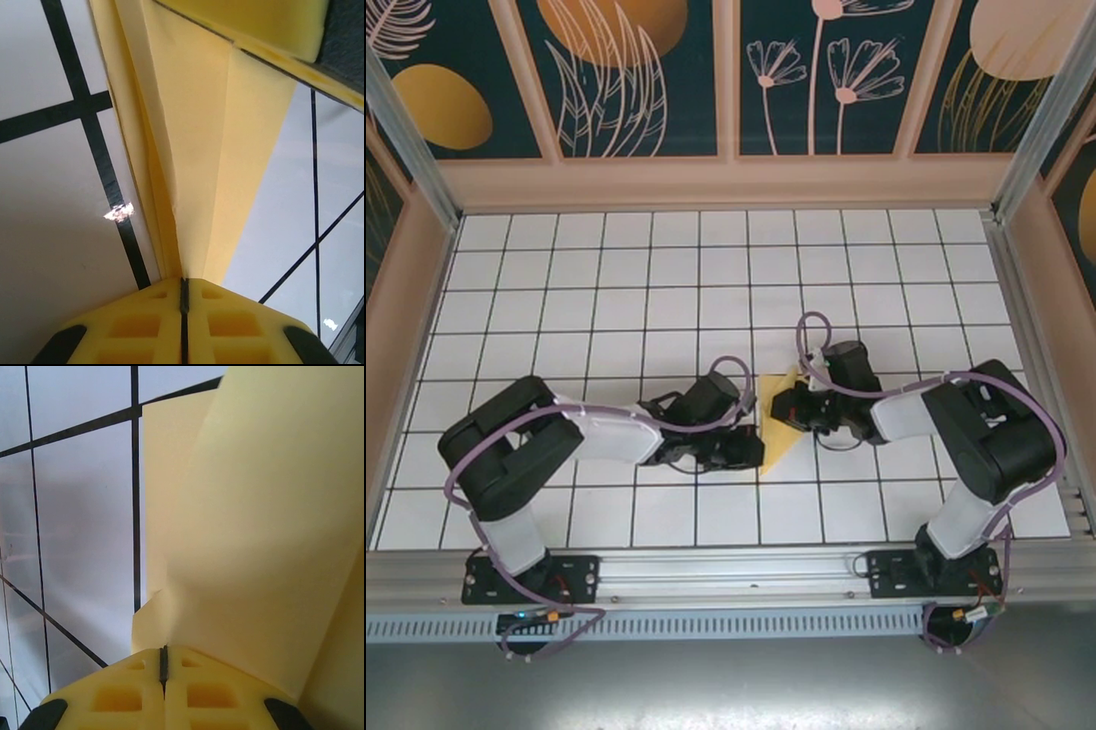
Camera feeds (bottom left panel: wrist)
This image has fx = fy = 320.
Roughly how far is the paper at pixel (286, 514) from the spot at pixel (158, 521) in the actual scene?
4.3 centimeters
Say how far the spot at pixel (212, 617) is from the spot at pixel (283, 376).
5.5 centimeters
how far away is the paper at pixel (286, 514) from the camera in this shot
6.4 centimeters
